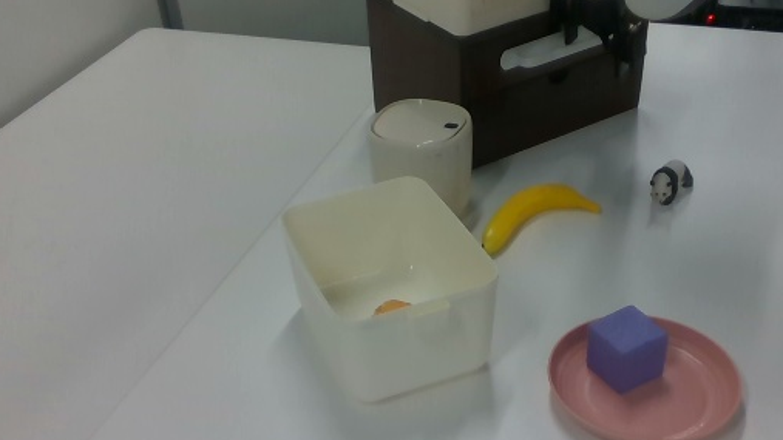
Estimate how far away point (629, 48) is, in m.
1.246
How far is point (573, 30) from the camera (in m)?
1.344
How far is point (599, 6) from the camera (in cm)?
120.0
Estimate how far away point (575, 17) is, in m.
1.278
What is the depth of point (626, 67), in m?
1.298
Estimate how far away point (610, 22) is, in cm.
123.7
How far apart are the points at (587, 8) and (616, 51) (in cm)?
9.4
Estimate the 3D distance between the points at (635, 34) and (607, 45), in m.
0.052
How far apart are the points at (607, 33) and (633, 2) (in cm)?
22.1
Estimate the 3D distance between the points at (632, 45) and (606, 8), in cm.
6.7
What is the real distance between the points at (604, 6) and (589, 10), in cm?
2.0
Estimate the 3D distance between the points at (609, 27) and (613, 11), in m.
0.036
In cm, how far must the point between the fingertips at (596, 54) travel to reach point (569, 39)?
4.6
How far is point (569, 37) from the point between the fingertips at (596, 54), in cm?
4.7
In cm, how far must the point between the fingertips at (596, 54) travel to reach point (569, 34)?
4.9
